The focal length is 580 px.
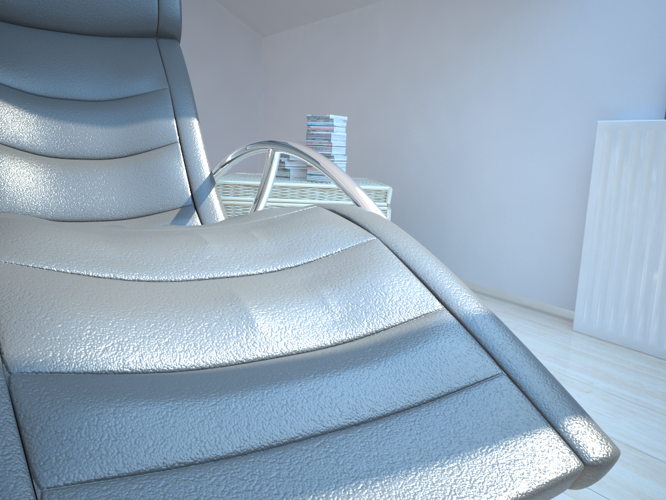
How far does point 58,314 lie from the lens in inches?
22.6

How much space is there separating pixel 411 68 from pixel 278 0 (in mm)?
1280

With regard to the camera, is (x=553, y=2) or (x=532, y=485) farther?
(x=553, y=2)

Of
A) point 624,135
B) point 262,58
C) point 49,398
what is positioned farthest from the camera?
point 262,58

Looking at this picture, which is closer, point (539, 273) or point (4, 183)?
point (4, 183)

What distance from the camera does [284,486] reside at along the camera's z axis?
49 cm

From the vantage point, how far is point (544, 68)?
2.43 metres

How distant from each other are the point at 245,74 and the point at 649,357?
11.7 ft

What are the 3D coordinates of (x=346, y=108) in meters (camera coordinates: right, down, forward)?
(0.09, -0.90, 3.65)

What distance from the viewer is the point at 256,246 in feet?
2.78

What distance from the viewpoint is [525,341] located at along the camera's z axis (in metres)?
2.09

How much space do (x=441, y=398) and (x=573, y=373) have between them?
1.33 meters

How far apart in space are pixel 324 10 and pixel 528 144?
1839mm

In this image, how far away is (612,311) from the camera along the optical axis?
2107mm

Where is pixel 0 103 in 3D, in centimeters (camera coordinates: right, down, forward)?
(-84, -37, 145)

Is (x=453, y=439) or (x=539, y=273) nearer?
(x=453, y=439)

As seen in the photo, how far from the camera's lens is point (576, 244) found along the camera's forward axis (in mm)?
2350

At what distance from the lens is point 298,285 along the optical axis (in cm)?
77

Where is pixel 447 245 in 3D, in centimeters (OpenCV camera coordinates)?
(59, -3, 297)

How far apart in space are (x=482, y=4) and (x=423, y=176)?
2.86 feet

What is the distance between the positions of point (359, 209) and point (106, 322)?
533 millimetres

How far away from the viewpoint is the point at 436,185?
3011 millimetres

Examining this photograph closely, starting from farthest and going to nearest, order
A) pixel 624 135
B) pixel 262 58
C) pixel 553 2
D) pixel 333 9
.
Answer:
pixel 262 58
pixel 333 9
pixel 553 2
pixel 624 135
